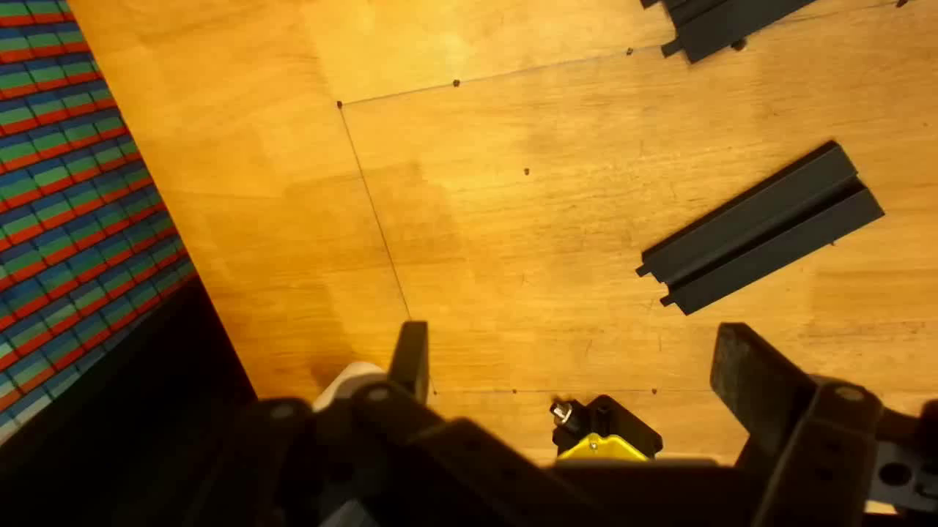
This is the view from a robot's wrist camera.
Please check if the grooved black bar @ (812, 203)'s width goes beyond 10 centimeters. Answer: No.
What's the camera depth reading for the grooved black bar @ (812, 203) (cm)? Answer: 39.2 centimeters.
